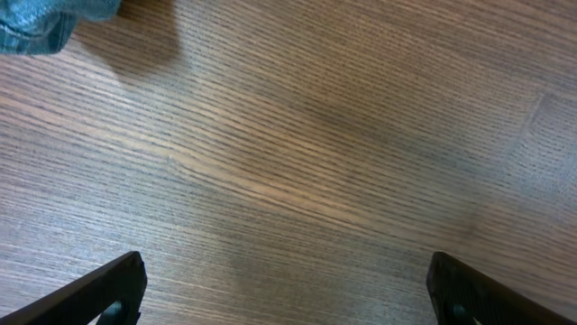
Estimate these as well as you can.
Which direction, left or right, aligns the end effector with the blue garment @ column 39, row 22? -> Left.
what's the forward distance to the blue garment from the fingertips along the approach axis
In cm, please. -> Roughly 1.5cm.
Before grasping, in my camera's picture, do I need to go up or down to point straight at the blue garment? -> Up.
